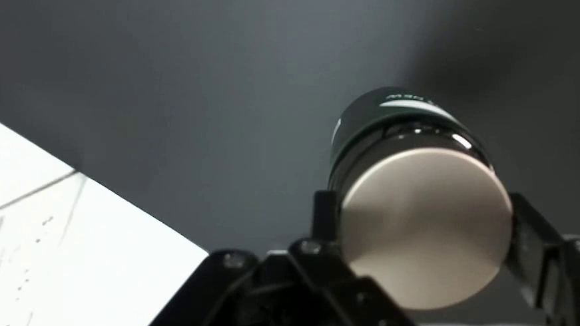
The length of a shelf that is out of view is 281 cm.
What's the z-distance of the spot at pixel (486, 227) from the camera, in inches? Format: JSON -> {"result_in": 5.7}
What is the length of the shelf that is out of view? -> 281 cm
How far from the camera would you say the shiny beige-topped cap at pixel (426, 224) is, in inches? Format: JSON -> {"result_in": 5.8}
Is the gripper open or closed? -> The gripper is open, with its fingers apart on either side of an object.
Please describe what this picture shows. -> A dark bottle or jar with a round beige-topped lid is seen from above near black gripper fingers, over a dark grey surface with a white area at the lower left.
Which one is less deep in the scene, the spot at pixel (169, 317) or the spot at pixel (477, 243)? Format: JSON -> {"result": "spot at pixel (169, 317)"}
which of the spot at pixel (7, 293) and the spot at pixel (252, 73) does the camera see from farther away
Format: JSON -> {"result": "spot at pixel (7, 293)"}
